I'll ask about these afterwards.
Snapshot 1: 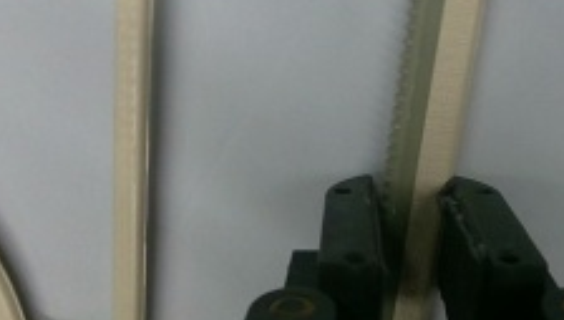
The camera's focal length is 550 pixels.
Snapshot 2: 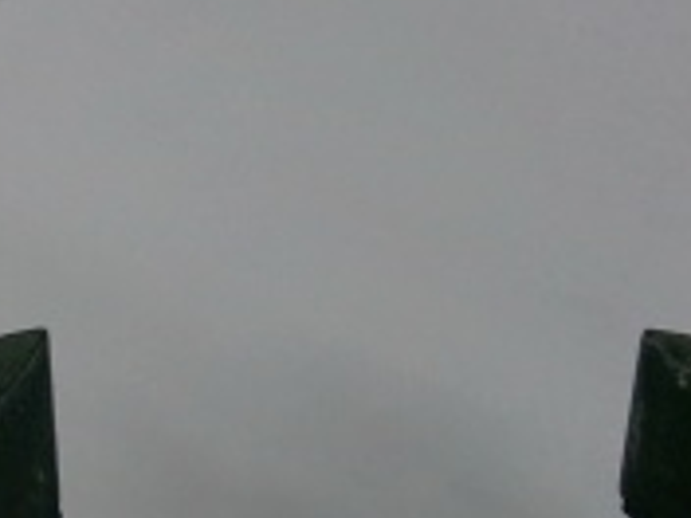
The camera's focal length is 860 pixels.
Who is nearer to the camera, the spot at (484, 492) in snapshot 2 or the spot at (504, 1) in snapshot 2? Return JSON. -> {"value": "spot at (484, 492) in snapshot 2"}
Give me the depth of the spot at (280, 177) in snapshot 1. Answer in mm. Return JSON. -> {"value_mm": 127}
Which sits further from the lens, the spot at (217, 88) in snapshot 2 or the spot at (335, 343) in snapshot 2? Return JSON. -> {"value": "spot at (217, 88) in snapshot 2"}
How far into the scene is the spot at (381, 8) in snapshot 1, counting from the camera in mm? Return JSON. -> {"value_mm": 112}
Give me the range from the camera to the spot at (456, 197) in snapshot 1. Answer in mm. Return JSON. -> {"value_mm": 86}
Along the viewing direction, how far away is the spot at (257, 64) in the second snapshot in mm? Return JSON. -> {"value_mm": 262}
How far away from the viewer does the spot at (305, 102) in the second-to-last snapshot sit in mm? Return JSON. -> {"value_mm": 121}
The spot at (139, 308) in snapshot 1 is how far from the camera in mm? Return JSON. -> {"value_mm": 124}
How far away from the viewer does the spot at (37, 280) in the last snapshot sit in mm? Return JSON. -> {"value_mm": 208}
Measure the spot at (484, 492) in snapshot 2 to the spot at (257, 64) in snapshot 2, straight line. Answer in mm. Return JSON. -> {"value_mm": 144}
